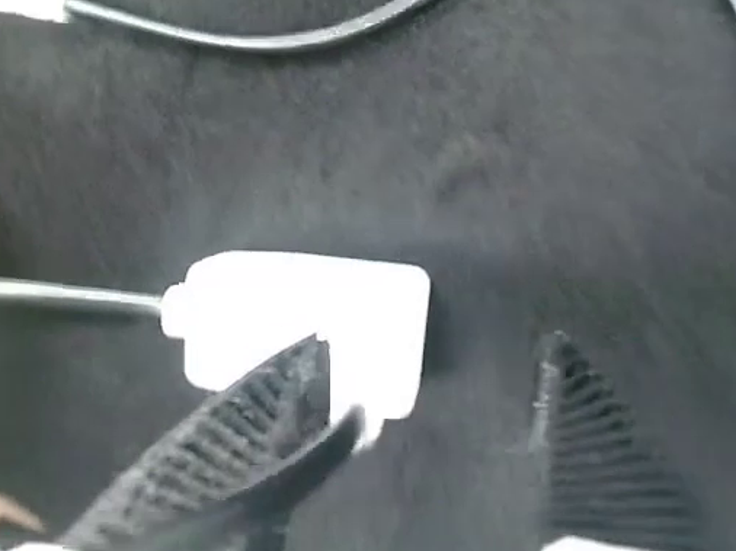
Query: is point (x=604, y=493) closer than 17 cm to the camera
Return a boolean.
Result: true
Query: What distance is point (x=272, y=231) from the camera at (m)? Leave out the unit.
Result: 0.147
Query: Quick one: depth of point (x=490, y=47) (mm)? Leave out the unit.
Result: 130
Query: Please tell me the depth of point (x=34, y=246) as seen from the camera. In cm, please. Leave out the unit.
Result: 15.8
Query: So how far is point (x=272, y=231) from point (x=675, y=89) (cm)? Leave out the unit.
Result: 8.7
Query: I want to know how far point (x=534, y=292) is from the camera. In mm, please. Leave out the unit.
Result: 141
